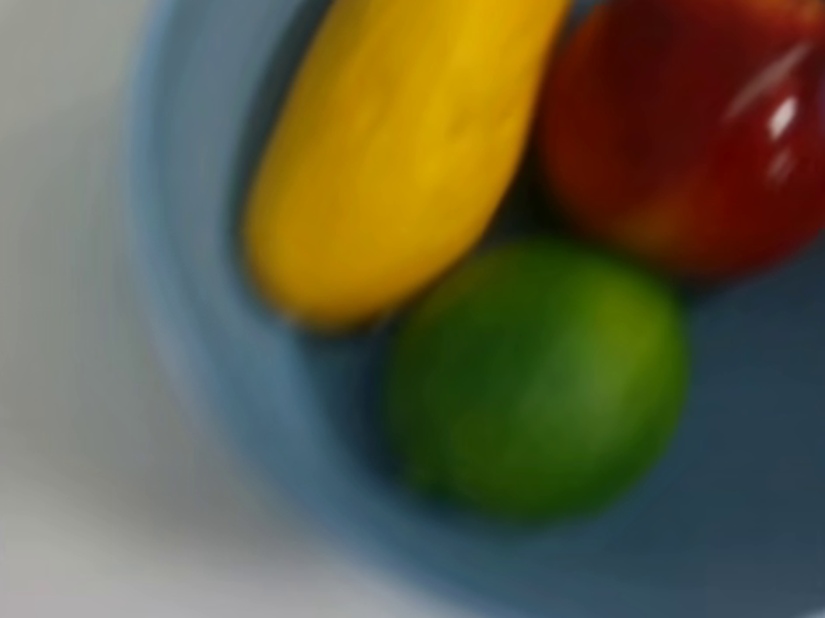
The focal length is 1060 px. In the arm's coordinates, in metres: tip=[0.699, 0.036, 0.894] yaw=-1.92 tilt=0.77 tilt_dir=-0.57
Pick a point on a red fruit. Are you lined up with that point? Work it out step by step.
Red fruit: at (707, 116)
Spot straight below the gripper: (269, 532)
Offset right in the picture ≈ 0.082 m
Offset up in the picture ≈ 0.080 m
Picture right, in the arm's axes = (cos(yaw), sin(yaw)) = (cos(-1.92), sin(-1.92)) = (-0.342, -0.940)
Picture up, in the arm's axes = (-sin(yaw), cos(yaw)) = (0.940, -0.342)
Move = offset right · picture right + offset up · picture up = 0.082 · (-0.342, -0.940) + 0.080 · (0.940, -0.342) = (0.047, -0.104) m
Target = tip + move = (0.699, 0.036) + (0.047, -0.104) = (0.746, -0.068) m
Distance to move = √(0.047² + (-0.104)²) = 0.114 m
Lined up (within 0.02 m)? 0.114 ≥ 0.02, so no
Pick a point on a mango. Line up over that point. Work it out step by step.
Mango: at (406, 116)
Spot straight below the gripper: (269, 532)
Offset right in the picture ≈ 0.020 m
Offset up in the picture ≈ 0.083 m
Picture right, in the arm's axes = (cos(yaw), sin(yaw)) = (cos(-1.92), sin(-1.92)) = (-0.342, -0.940)
Picture up, in the arm's axes = (-sin(yaw), cos(yaw)) = (0.940, -0.342)
Move = offset right · picture right + offset up · picture up = 0.020 · (-0.342, -0.940) + 0.083 · (0.940, -0.342) = (0.071, -0.047) m
Target = tip + move = (0.699, 0.036) + (0.071, -0.047) = (0.770, -0.011) m
Distance to move = √(0.071² + (-0.047)²) = 0.085 m
Already lined up (within 0.02 m)? 0.085 ≥ 0.02, so no
